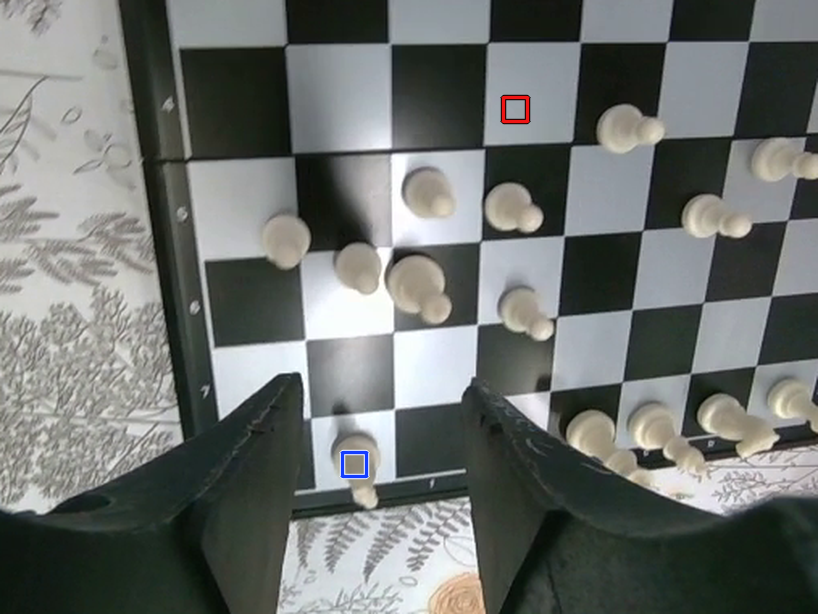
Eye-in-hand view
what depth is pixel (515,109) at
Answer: 21 cm
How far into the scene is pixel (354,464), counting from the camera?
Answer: 23 cm
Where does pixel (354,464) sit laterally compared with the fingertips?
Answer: 1 cm left
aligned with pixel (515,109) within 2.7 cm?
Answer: Nope
